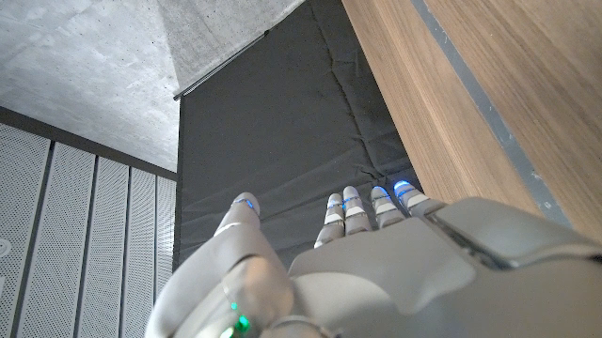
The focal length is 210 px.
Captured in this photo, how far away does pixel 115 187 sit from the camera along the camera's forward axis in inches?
54.16

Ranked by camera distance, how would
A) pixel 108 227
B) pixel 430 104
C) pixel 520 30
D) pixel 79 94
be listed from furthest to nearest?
1. pixel 108 227
2. pixel 79 94
3. pixel 430 104
4. pixel 520 30

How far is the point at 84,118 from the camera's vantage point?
116.8 centimetres

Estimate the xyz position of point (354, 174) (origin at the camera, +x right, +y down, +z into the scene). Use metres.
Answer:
(0.148, -0.014, 0.592)

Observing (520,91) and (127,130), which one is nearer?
(520,91)

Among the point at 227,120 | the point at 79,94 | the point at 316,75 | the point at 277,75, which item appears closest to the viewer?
the point at 316,75

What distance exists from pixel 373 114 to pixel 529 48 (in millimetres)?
470

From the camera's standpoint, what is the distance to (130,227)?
1385 mm

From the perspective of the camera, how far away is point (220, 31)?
91.6 cm

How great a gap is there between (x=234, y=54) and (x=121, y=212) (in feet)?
3.923

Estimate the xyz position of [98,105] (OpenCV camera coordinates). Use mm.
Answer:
(-1091, -364, 1116)

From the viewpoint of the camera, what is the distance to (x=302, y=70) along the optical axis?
77.6 cm

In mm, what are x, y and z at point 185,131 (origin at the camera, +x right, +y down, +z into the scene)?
(-556, -210, 997)

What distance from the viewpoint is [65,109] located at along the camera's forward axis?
1.100m

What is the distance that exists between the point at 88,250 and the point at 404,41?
167.5cm

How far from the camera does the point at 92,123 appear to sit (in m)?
1.208

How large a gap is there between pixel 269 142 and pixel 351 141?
0.987 feet

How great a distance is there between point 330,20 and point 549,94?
0.806m

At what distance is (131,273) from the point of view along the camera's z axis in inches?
51.62

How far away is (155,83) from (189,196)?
624 millimetres

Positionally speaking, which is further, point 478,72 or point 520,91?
point 478,72

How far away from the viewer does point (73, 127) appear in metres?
1.206

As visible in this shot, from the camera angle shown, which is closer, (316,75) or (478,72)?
(478,72)
